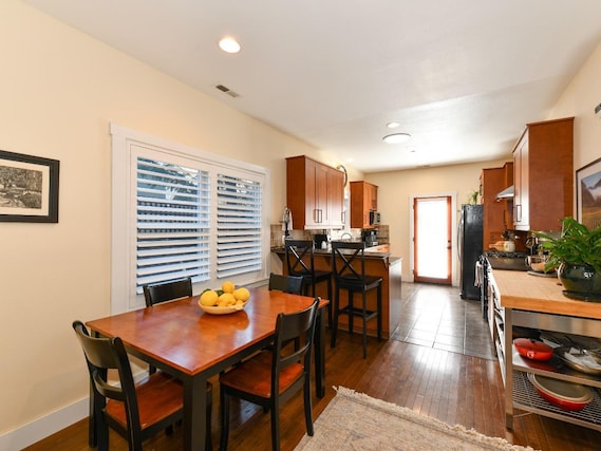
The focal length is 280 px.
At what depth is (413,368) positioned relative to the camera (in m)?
2.64

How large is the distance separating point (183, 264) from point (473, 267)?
477 cm

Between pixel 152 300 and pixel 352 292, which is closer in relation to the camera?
pixel 152 300

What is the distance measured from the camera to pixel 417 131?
3908 millimetres

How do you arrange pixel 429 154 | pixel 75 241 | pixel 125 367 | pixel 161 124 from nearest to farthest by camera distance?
pixel 125 367
pixel 75 241
pixel 161 124
pixel 429 154

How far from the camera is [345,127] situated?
12.6ft

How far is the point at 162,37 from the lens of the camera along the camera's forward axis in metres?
2.07

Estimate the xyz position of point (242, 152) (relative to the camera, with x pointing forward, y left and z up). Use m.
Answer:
(3.40, 0.70, 0.89)

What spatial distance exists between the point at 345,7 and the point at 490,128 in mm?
3101

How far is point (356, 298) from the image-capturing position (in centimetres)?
360

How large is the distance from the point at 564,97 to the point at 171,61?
3.76m

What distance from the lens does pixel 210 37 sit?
2040 millimetres

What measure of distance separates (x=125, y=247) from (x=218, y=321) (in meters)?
1.09

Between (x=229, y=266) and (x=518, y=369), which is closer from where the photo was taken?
(x=518, y=369)

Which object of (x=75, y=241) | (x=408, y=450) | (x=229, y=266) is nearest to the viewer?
(x=408, y=450)

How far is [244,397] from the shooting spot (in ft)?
5.24

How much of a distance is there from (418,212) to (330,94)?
15.0 feet

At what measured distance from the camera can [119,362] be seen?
120 centimetres

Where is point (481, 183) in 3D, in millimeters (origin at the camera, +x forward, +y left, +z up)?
(5096, -3436, 801)

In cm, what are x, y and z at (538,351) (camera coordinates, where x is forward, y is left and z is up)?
(182, -163, -86)

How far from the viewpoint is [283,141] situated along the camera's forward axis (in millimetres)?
4113

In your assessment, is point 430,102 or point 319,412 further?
point 430,102

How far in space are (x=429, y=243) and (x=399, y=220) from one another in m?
0.87
